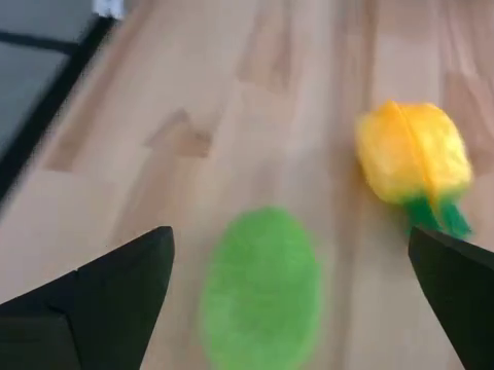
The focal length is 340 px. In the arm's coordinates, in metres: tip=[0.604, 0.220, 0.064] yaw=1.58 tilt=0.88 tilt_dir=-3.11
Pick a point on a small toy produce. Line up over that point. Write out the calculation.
Small toy produce: at (410, 143)
Where the gripper would land: (295, 281)
Offset right in the picture ~ 0.050 m
Offset up in the picture ~ 0.051 m
Picture right, in the arm's axes = (cos(yaw), sin(yaw)) = (cos(1.58), sin(1.58)) = (-0.009, 1.000)
Picture up, in the arm's axes = (-sin(yaw), cos(yaw)) = (-1.000, -0.009)
Move = offset right * picture right + offset up * picture up = 0.050 * (-0.009, 1.000) + 0.051 * (-1.000, -0.009) = (-0.051, 0.050) m
Target = tip + move = (0.604, 0.220) + (-0.051, 0.050) = (0.553, 0.270) m
Length of the move = sqrt((-0.051)**2 + 0.050**2) = 0.071 m
Lined up to begin with (within 0.02 m)? 0.071 >= 0.02, so no
